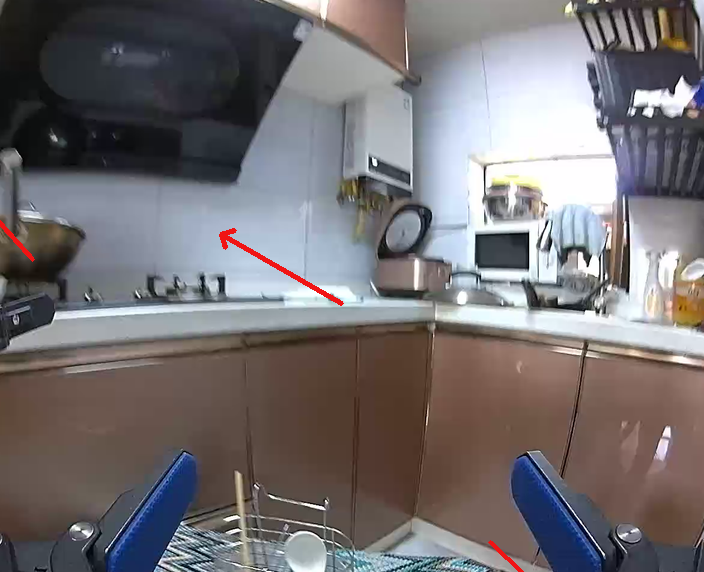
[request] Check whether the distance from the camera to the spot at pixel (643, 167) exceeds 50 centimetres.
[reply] Yes.
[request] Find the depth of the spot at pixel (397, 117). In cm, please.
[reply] 161 centimetres.
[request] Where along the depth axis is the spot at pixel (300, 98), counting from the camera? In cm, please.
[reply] 141 centimetres.
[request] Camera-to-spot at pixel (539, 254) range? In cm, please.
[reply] 131 centimetres.
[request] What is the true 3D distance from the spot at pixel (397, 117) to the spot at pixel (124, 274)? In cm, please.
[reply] 132 centimetres.
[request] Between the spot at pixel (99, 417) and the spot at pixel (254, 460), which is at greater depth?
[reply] The spot at pixel (254, 460).
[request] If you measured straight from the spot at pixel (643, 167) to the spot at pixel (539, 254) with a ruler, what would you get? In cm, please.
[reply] 57 centimetres.
